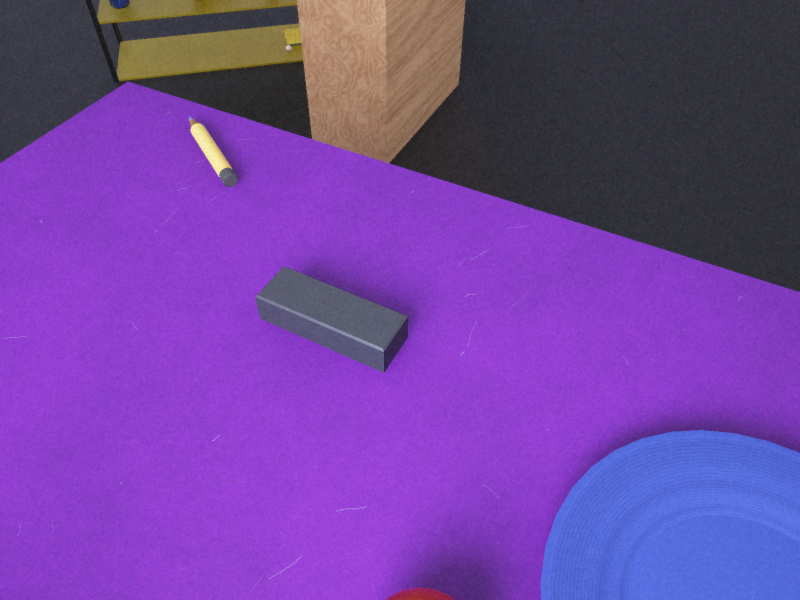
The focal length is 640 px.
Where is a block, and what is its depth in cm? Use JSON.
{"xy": [333, 318], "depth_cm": 44.2}
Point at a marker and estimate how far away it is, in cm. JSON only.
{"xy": [213, 154], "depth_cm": 59.1}
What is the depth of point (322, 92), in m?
1.800
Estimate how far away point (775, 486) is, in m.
0.377
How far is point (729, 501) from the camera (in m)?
0.375
